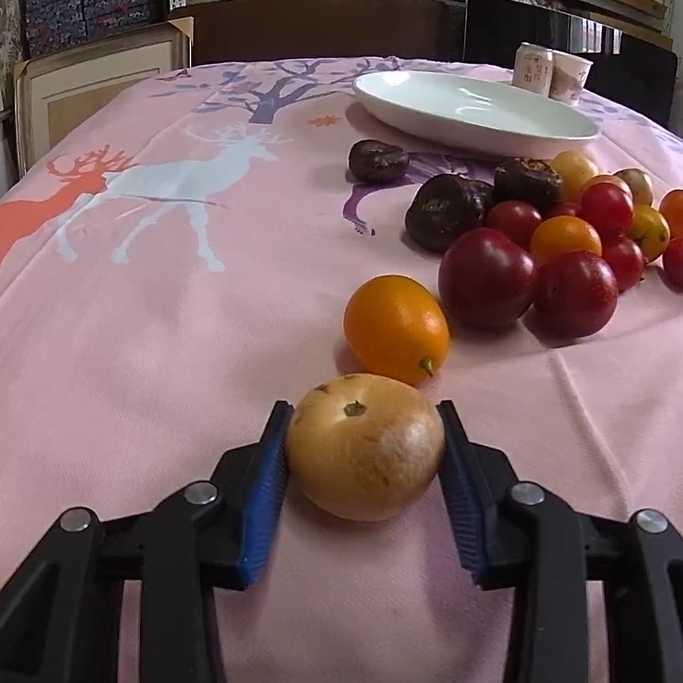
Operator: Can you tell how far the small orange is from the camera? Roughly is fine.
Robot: 0.14 m
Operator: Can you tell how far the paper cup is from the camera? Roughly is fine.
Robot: 0.56 m
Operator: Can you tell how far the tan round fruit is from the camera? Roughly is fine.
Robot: 0.09 m
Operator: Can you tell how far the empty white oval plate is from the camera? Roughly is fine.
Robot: 0.46 m
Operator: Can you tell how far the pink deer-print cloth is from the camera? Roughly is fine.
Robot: 0.18 m
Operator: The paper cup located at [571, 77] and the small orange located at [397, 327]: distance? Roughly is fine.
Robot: 0.66 m
